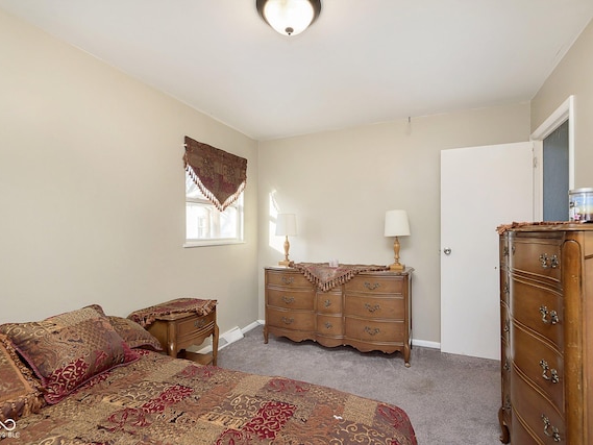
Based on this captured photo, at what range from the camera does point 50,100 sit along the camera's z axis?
1.98 metres

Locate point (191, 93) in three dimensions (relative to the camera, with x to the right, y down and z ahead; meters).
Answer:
(-0.99, -1.23, 2.80)

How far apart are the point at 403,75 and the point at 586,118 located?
4.15 ft

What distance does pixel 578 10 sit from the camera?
162 cm

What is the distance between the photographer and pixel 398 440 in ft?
3.31

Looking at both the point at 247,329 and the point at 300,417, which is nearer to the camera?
the point at 300,417

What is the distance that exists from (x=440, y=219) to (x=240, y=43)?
101 inches

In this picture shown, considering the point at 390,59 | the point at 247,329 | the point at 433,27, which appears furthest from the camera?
the point at 247,329

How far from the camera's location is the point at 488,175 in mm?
2823

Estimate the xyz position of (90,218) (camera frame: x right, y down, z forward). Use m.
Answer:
(-1.50, -0.03, 2.19)

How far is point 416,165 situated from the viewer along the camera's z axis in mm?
3306

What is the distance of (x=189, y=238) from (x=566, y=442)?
10.1ft

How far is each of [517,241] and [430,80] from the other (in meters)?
1.69

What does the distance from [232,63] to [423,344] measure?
3404 mm

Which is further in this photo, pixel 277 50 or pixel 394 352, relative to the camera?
pixel 394 352

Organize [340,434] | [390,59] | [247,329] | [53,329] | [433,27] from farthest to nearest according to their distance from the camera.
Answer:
[247,329], [390,59], [433,27], [53,329], [340,434]

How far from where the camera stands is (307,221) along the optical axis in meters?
3.87

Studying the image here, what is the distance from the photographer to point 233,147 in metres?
3.71

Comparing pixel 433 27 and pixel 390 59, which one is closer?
pixel 433 27

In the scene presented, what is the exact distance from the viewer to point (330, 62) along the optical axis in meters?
2.21

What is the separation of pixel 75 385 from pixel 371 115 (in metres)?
3.28

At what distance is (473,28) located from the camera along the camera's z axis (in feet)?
5.92

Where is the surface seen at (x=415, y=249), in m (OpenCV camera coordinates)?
(1.39, 0.31, 3.30)
